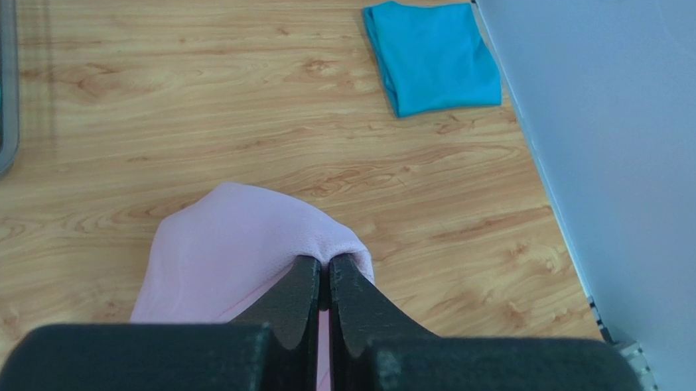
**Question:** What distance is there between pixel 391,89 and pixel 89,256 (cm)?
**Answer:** 46.9 centimetres

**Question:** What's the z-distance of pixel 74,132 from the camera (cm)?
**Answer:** 49.1 centimetres

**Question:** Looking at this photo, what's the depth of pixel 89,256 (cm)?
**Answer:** 46.2 centimetres

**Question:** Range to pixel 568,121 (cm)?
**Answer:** 75.5 centimetres

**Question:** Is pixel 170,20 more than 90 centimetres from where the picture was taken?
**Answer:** no

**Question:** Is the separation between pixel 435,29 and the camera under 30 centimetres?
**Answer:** no

